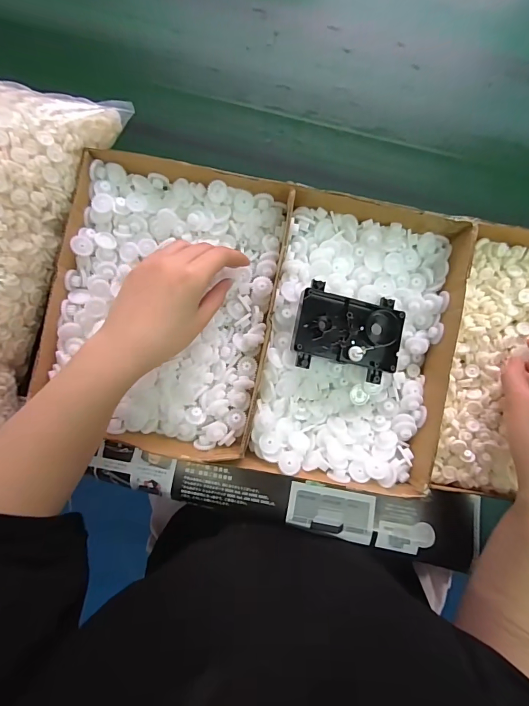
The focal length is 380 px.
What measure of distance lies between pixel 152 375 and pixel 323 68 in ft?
1.25

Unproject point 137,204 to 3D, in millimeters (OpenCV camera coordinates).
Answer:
(-126, -147, 373)

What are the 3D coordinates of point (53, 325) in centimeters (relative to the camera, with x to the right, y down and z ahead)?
(-20.0, -2.6, 35.6)

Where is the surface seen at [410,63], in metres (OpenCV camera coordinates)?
(0.163, -0.325, 0.422)

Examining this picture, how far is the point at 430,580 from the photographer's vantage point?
0.48m

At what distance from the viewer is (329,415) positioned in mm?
373

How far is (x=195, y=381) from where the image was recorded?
1.196ft

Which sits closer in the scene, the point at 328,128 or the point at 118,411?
the point at 118,411

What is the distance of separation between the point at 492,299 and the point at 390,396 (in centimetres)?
13.9

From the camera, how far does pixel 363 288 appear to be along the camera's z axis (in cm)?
37.4

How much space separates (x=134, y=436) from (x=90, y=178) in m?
0.25

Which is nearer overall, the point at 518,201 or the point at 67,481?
the point at 67,481

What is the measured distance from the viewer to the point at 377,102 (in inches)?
16.38

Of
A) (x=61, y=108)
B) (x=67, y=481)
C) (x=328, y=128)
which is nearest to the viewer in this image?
(x=67, y=481)

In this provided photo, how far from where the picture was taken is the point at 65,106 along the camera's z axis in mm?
344

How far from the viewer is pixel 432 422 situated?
0.35m

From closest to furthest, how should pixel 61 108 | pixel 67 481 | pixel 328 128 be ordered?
pixel 67 481
pixel 61 108
pixel 328 128

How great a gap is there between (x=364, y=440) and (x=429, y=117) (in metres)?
0.36

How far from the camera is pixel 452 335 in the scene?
351 mm

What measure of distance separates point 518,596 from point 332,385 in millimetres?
225

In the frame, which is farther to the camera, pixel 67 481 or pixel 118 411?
pixel 118 411

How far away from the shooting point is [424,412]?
0.36 metres

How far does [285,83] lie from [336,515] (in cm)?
46.5
